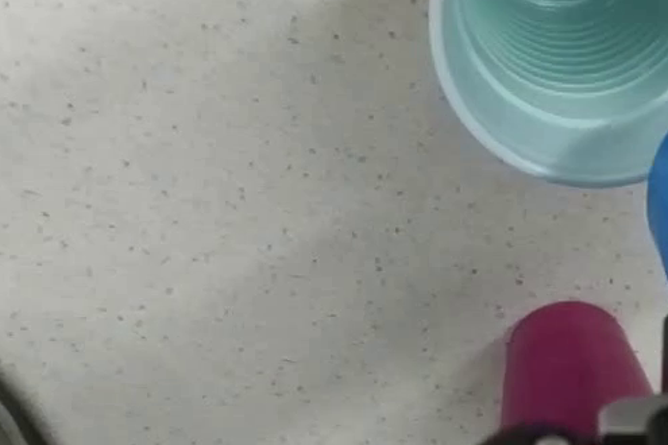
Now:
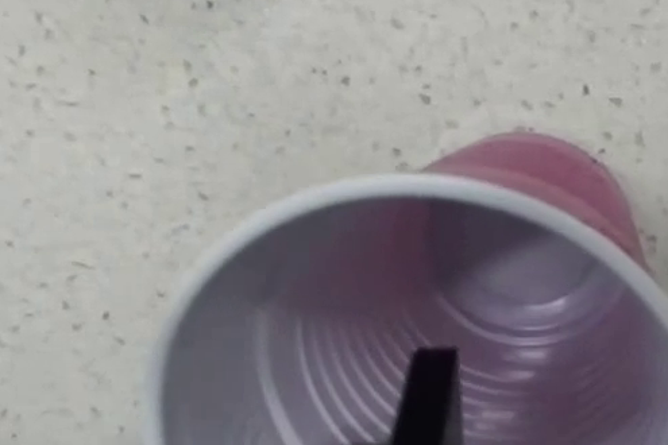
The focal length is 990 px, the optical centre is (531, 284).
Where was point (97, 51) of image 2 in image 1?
[312, 256]
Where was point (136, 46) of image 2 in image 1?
[338, 255]
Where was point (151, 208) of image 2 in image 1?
[332, 337]
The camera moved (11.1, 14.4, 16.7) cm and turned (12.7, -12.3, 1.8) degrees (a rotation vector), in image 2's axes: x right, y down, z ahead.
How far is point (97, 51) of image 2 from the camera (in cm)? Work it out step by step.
Match in image 1: (312, 256)
Lens distortion: small
With the camera's turn undone = (312, 256) rotated by (-12.7, 12.3, -1.8) degrees = (529, 480)
Shift in x = 529 − 97 = 432 px
Pixels from centre = 529 − 531 = -2 px
Depth = (focal length × move right − pixels from centre × move ahead) ÷ shift = (990 × 11.1 − (-2) × 16.7) ÷ 432 = (10989 − (-33.4)) ÷ 432 = 11022.4 ÷ 432 = 25.5 cm
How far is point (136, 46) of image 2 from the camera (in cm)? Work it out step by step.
Match in image 1: (338, 255)
Lens distortion: small
With the camera's turn undone = (338, 255) rotated by (-12.7, 12.3, -1.8) degrees = (555, 479)
Shift in y = 479 − 46 = 433 px
Pixels from centre = 479 − 284 = 195 px
Depth = (focal length × move down − pixels from centre × move ahead) ÷ shift = (990 × 14.4 − 195 × 16.7) ÷ 433 = (14256 − 3256.5) ÷ 433 = 10999.5 ÷ 433 = 25.4 cm
